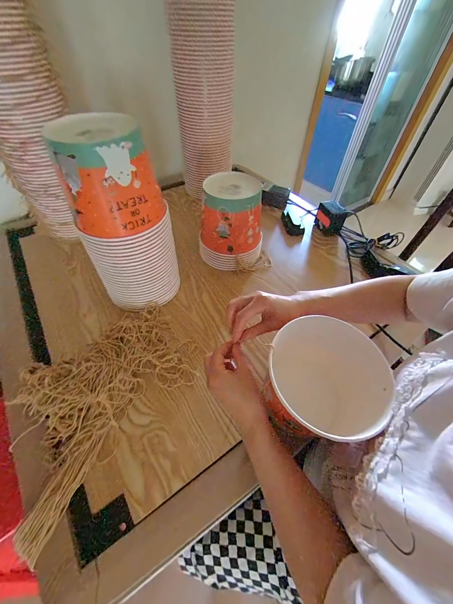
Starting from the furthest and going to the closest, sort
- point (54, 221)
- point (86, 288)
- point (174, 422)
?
point (54, 221) > point (86, 288) > point (174, 422)

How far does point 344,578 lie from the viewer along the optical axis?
0.775 feet

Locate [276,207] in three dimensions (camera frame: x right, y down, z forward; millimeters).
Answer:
(164, -314, 814)

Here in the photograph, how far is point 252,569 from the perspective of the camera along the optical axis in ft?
1.355

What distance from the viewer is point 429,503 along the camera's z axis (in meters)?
0.199

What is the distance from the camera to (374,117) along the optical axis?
199.2 cm

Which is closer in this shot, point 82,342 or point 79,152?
point 79,152

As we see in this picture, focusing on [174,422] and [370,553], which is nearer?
[370,553]

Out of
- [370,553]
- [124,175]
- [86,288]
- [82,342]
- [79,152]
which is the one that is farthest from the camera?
[86,288]

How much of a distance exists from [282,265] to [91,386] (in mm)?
506

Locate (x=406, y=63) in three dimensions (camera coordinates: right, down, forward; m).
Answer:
(1.299, -1.726, 1.779)

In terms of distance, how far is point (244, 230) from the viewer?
565 mm

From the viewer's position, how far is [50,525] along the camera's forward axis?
0.313m

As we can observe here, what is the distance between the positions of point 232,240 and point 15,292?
514 mm

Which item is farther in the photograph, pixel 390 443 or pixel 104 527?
pixel 104 527

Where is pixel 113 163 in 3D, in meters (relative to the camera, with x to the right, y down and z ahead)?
(-0.153, -0.187, 0.333)

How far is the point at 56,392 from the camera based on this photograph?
383mm

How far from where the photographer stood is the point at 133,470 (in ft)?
1.171

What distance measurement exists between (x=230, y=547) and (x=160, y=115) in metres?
1.191

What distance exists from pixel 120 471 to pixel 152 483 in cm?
5.1

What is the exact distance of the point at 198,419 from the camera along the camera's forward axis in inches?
15.87

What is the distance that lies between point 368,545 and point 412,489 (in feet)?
0.217

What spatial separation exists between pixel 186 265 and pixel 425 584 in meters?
0.600
